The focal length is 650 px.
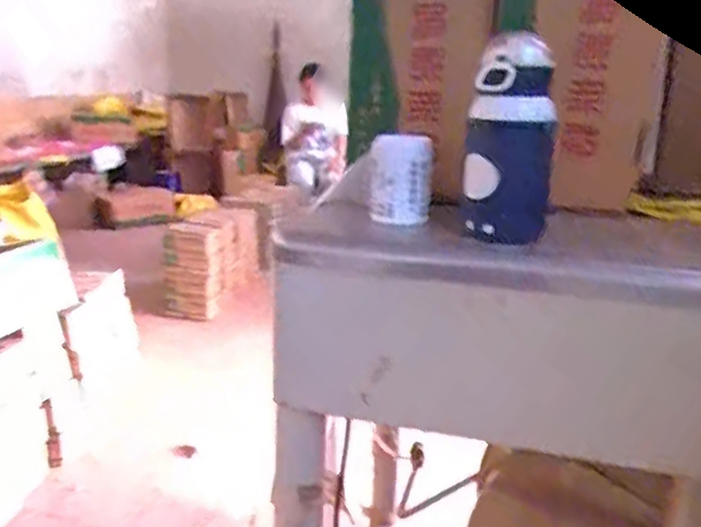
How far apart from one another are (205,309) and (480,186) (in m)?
2.078

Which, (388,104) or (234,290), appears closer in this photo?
(388,104)

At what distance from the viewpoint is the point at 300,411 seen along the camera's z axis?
0.721m

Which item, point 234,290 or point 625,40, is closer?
point 625,40

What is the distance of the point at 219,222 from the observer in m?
2.370

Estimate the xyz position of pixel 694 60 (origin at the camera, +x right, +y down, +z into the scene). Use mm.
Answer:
(400, -237, 753)

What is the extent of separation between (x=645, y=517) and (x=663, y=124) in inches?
18.24

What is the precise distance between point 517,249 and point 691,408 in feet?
0.788

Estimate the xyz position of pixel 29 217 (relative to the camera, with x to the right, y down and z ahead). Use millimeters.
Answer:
(-1189, -172, 2394)

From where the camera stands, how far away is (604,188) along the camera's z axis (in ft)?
2.498

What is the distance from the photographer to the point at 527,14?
724 millimetres

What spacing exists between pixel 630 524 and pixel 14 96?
2.415 meters

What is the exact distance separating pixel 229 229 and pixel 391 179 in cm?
177.1

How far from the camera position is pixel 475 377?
651 millimetres

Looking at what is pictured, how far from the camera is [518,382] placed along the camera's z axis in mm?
658

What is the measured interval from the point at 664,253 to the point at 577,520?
0.378m

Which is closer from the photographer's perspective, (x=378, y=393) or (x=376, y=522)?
(x=378, y=393)

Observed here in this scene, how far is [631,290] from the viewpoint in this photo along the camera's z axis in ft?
2.045

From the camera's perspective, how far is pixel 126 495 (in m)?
1.691

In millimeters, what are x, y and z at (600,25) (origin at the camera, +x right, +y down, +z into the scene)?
(275, -261, 711)

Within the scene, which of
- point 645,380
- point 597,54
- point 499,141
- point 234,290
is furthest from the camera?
point 234,290

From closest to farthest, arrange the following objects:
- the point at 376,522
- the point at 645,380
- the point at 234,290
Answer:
the point at 645,380 < the point at 376,522 < the point at 234,290

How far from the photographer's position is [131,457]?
1779 mm
